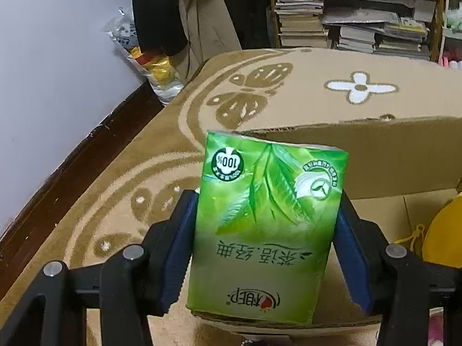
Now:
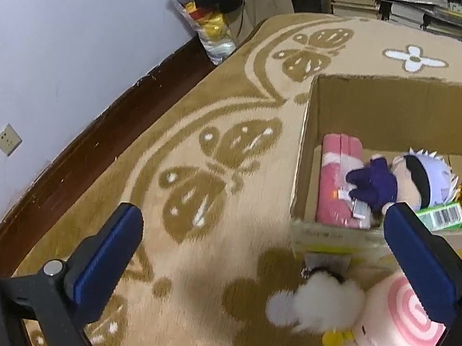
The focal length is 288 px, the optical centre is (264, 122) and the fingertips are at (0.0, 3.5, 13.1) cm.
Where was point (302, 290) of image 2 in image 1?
out of view
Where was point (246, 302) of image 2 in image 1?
out of view
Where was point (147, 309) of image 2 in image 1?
out of view
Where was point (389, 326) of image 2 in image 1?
out of view
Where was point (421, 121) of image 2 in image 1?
[365, 165]
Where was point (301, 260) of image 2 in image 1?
[239, 335]
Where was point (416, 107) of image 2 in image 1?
[357, 151]
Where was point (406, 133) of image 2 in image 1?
[350, 180]
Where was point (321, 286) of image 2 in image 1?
out of view
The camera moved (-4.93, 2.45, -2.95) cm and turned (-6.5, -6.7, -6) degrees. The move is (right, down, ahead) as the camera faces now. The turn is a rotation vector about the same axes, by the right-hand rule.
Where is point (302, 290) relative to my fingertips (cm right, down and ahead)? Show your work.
In image 1: out of view, so can't triangulate
Estimated depth ≈ 19.7 cm
Right of the camera ≈ 3.0 cm
Down from the camera ≈ 13.2 cm
Offset = (right, down, depth) - fingertips = (3.0, 13.2, 19.7) - (0.0, 3.5, 13.1) = (3.0, 9.7, 6.6) cm
Between the fingers? no
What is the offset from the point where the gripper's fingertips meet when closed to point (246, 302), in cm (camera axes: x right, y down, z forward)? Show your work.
In image 1: out of view, so can't triangulate
Estimated depth ≈ 22.4 cm
Right of the camera ≈ -1.6 cm
Down from the camera ≈ 16.4 cm
Offset = (right, down, depth) - fingertips = (-1.6, 16.4, 22.4) - (0.0, 3.5, 13.1) = (-1.6, 12.9, 9.3) cm
Between the fingers? no
